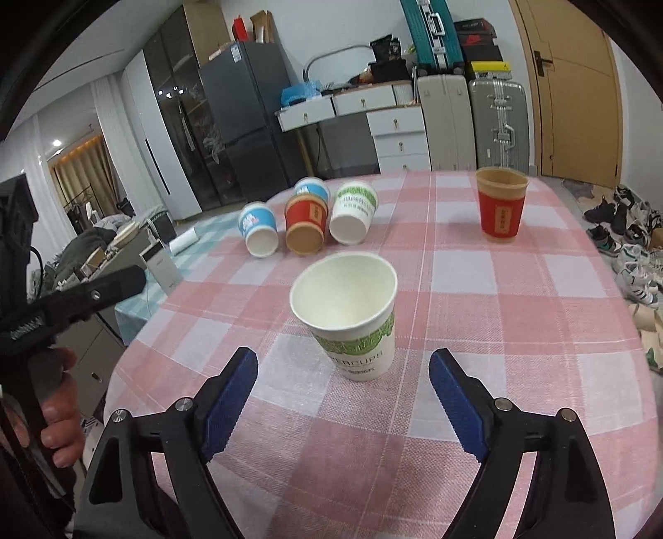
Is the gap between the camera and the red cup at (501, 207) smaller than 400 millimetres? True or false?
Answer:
true
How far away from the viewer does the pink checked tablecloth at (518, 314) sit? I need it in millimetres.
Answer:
201 millimetres
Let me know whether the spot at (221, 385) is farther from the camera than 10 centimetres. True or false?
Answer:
false
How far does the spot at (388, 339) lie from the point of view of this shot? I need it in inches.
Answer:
6.7 inches
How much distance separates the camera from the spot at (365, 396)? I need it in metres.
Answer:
0.189 metres
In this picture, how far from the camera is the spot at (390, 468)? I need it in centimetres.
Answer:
13.9 centimetres
